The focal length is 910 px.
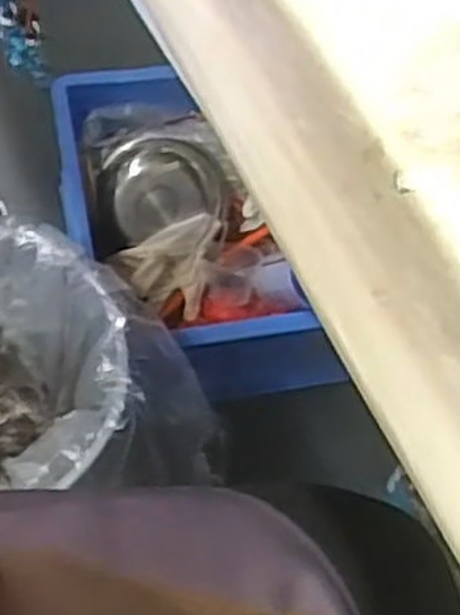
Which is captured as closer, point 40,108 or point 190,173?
point 190,173

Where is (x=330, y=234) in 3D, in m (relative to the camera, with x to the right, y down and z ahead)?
(0.034, -0.026, 0.317)

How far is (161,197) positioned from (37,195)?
270 mm

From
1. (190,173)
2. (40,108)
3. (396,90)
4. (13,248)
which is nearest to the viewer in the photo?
(396,90)

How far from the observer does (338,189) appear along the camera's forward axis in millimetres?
306

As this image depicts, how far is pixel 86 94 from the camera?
3.326ft

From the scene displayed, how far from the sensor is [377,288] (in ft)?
0.988

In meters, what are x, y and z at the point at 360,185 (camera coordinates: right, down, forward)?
(0.041, -0.039, 0.293)

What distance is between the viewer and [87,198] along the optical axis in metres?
1.022

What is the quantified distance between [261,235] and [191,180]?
0.403 feet

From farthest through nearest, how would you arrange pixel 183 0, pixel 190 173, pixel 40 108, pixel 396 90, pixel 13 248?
pixel 40 108 → pixel 190 173 → pixel 13 248 → pixel 183 0 → pixel 396 90

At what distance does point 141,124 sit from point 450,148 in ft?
2.591

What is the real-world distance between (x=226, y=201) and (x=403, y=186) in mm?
748

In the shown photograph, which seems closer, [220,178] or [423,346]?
[423,346]

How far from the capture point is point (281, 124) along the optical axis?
33.1 centimetres

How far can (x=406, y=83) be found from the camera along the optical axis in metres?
0.277

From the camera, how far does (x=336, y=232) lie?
31.3 cm

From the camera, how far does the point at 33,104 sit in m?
1.243

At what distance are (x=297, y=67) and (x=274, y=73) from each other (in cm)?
1.8

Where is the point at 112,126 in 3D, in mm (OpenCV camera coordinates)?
(-135, -209, 1034)

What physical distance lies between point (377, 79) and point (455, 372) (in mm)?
92

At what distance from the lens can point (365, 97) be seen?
0.284 metres

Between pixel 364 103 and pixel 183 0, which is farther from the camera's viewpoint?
pixel 183 0
